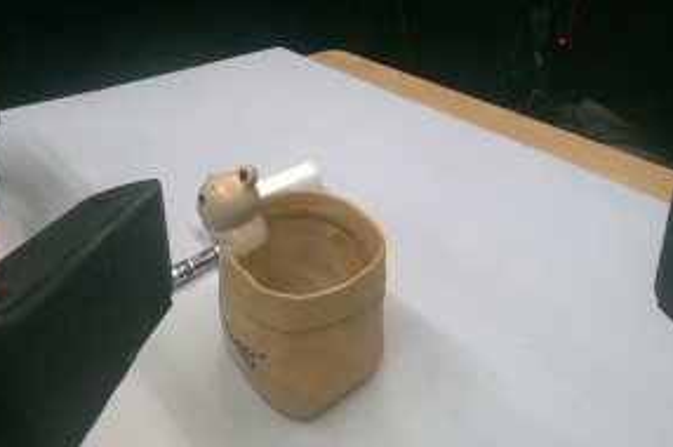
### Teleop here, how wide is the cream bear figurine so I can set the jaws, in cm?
~2.3cm

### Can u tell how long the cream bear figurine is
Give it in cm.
~3.5cm

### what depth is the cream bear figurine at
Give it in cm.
~21.3cm

